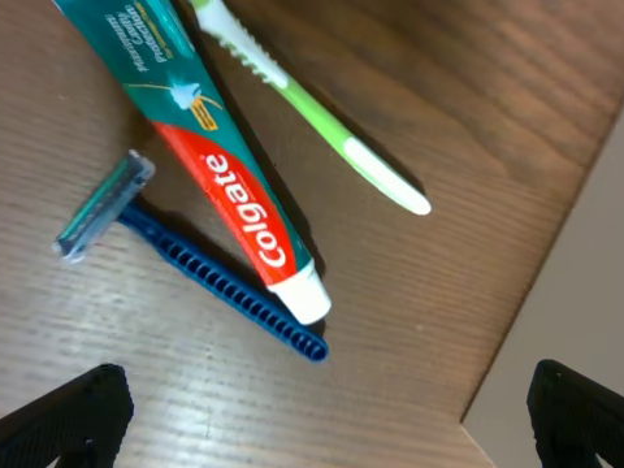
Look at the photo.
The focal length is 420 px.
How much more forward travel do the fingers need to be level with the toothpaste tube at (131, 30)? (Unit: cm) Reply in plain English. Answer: The approach depth from the fingertips to the toothpaste tube at (131, 30) is about 7.9 cm.
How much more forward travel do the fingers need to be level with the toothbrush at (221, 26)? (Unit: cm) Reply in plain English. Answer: The approach depth from the fingertips to the toothbrush at (221, 26) is about 8.9 cm.
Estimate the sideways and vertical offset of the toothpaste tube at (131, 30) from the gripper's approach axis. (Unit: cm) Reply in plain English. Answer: To line the gripper up with the toothpaste tube at (131, 30) in its own frame, it should move 5.9 cm left and 7.2 cm up.
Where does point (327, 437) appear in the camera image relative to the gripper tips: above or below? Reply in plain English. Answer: Point (327, 437) appears below the gripper tips in the camera image.
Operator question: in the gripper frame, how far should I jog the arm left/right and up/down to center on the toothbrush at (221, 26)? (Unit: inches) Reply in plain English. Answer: The alignment correction needed for the toothbrush at (221, 26) in the end effector's frame is 1.3 in left and 2.9 in up.
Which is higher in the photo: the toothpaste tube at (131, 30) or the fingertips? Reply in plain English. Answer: The toothpaste tube at (131, 30) is higher in the photo.
